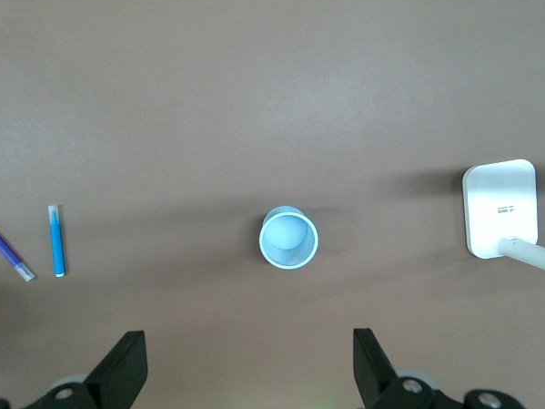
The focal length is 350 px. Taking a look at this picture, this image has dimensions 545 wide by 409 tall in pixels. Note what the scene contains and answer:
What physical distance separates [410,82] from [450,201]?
219mm

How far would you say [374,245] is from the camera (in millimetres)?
634

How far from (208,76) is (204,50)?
0.04 metres

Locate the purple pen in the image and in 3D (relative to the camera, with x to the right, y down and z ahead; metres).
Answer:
(6, 249), at (-0.482, 0.081, 0.633)

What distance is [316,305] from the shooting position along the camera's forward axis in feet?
2.14

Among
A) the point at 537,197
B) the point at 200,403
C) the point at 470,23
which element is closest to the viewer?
the point at 470,23

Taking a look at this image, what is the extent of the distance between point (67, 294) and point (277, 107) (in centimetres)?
51.8

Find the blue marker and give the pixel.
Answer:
(58, 240)

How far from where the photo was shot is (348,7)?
0.57 m

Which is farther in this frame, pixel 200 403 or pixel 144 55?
pixel 200 403

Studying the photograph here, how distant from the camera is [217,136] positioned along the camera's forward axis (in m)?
0.60

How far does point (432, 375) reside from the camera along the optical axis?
0.68 metres

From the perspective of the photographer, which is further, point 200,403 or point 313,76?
point 200,403

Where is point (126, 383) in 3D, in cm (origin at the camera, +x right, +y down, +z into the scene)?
(-5.4, 6.7, 12.9)

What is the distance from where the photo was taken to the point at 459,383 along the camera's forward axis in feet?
2.22

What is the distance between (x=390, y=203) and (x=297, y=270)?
0.20 meters

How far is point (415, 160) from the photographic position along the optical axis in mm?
609

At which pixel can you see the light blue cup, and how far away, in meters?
(289,236), 0.619 meters

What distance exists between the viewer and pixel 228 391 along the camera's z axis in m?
0.68

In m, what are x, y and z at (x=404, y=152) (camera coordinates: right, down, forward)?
(0.228, -0.090, 0.607)
